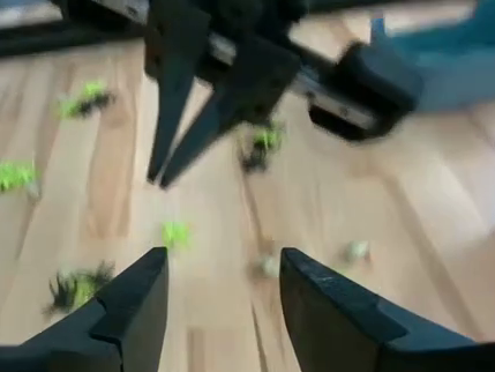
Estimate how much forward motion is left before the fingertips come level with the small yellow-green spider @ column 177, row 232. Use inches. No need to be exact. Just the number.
7
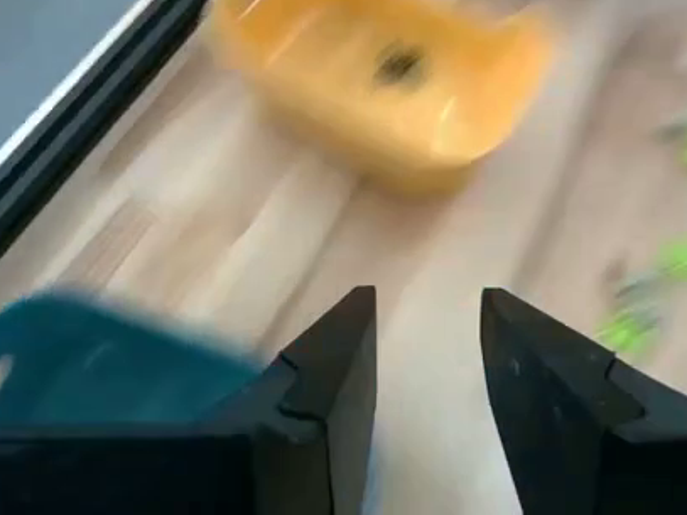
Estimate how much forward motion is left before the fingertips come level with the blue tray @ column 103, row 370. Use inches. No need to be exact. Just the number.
4
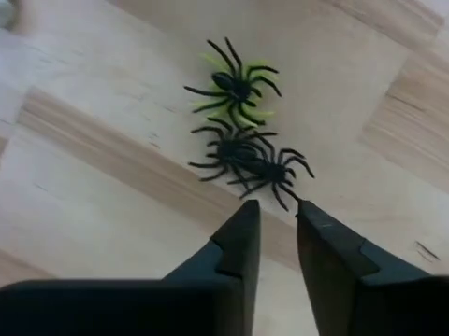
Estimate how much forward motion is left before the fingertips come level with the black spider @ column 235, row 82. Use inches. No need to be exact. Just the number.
1
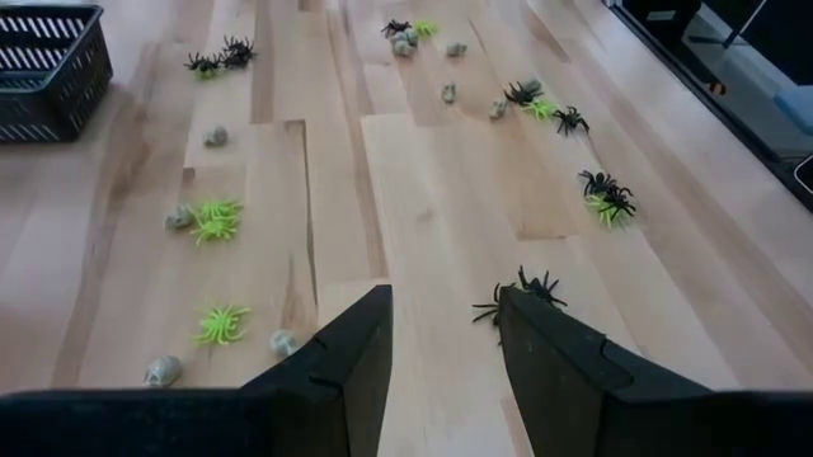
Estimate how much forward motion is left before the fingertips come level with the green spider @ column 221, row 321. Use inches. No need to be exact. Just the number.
4
